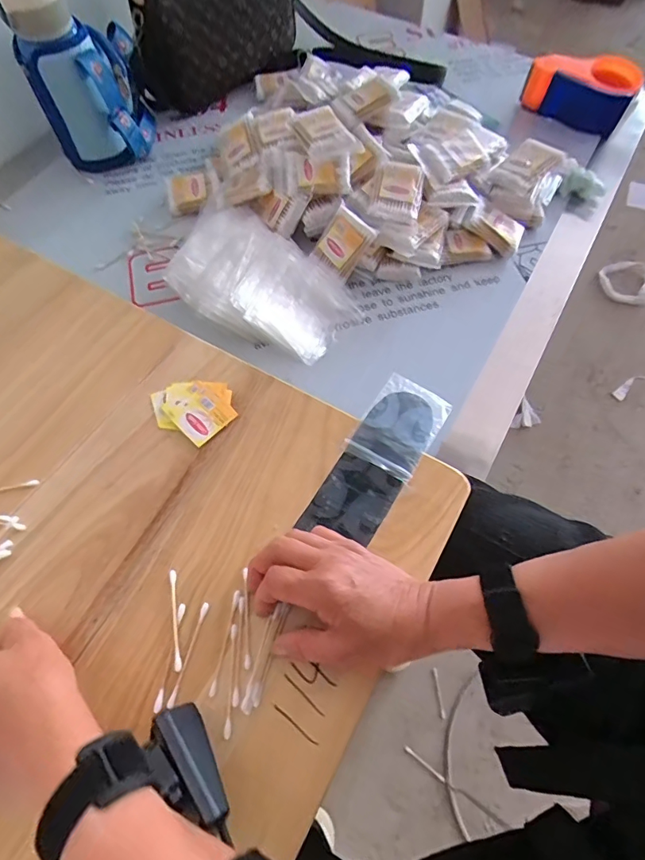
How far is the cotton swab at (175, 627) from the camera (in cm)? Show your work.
Endpoints: (172, 569), (177, 673)
Actual size: about 7.9 cm
Apparent size = sqrt((177 - 172)^2 + (673 - 569)^2) = 104 px
Focal length: about 460 px
Depth = focal length * actual size / apparent size = 460 * 7.9 / 104 = 34.9 cm
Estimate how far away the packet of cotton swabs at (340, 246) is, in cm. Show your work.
Endpoints: (360, 219), (327, 266)
Actual size: about 6.9 cm
Apparent size = sqrt((360 - 327)^2 + (266 - 219)^2) = 57 px
Depth = focal length * actual size / apparent size = 460 * 6.9 / 57 = 55.7 cm
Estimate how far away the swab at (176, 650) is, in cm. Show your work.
Endpoints: (184, 604), (158, 713)
Actual size: about 8.2 cm
Apparent size = sqrt((184 - 158)^2 + (713 - 604)^2) = 112 px
Depth = focal length * actual size / apparent size = 460 * 8.2 / 112 = 33.7 cm
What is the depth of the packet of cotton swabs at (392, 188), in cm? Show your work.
Endpoints: (402, 162), (391, 221)
Actual size: about 7.1 cm
Apparent size = sqrt((402 - 391)^2 + (221 - 162)^2) = 60 px
Depth = focal length * actual size / apparent size = 460 * 7.1 / 60 = 54.4 cm
